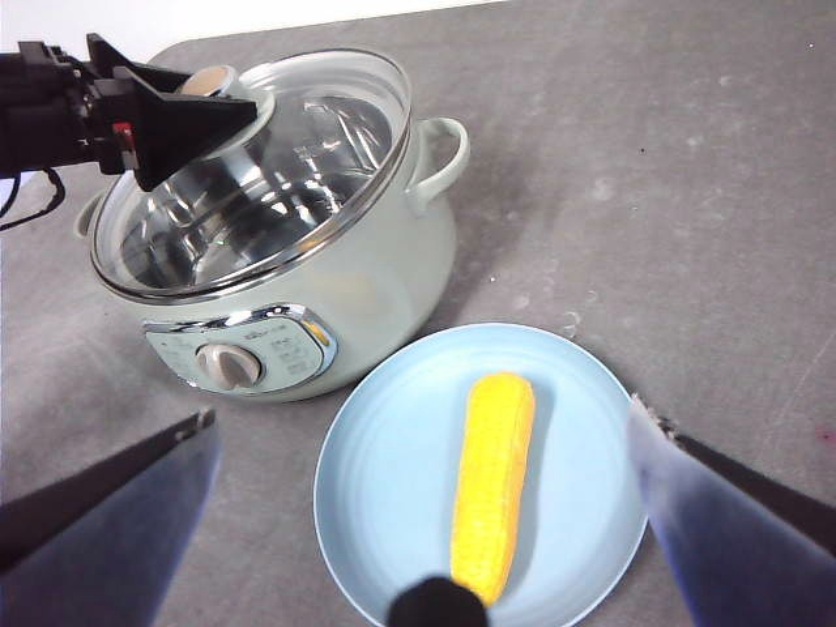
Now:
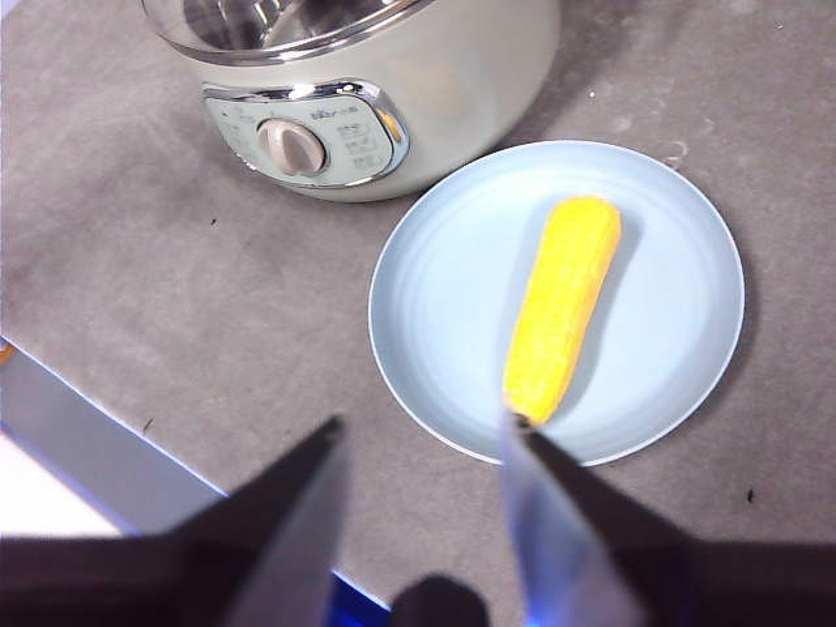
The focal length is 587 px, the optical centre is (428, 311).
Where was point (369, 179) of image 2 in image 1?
[304, 381]
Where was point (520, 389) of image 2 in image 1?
[467, 571]
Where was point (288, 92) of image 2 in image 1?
[223, 321]
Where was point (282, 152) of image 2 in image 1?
[220, 370]
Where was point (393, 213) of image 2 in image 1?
[331, 406]
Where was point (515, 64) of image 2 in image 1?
[421, 268]
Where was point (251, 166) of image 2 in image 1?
[191, 384]
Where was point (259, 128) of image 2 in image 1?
[197, 353]
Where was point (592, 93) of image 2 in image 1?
[492, 278]
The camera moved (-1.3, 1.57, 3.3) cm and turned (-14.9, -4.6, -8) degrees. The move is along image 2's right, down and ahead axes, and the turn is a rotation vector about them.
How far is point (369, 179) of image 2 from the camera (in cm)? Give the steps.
Same point in image 1: (304, 381)
Lens distortion: small
Without the rotation = (304, 381) rotated by (14.9, 4.6, 8) degrees = (354, 213)
Shift in y = 213 − 179 = 34 px
Pixels from centre = 213 − 311 = -98 px
Depth = (focal length × move down − pixels from centre × move ahead) / shift = (587 × 1.57 − (-98) × 3.3) / 34 = (921.59 − (-323.4)) / 34 = 1244.99 / 34 = 36.6 cm
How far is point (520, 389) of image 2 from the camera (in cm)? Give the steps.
Same point in image 1: (467, 571)
Lens distortion: small
Without the rotation = (467, 571) rotated by (14.9, 4.6, 8) degrees = (486, 411)
Shift in x = 486 − 520 = -34 px
Pixels from centre = 486 − 428 = 58 px
Depth = (focal length × move right − pixels from centre × move ahead) / shift = (587 × (-1.3) − 58 × 3.3) / (-34) = (-763.1 − 191.4) / (-34) = -954.5 / (-34) = 28.1 cm
